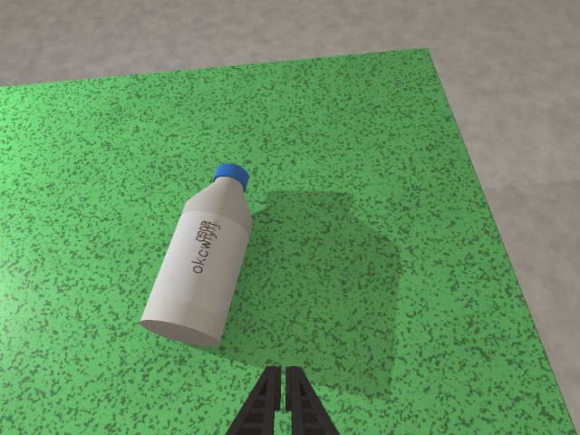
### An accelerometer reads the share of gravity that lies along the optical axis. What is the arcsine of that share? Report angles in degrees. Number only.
59

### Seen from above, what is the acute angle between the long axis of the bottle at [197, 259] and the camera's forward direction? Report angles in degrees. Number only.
16

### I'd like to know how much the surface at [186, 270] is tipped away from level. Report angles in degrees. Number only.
0

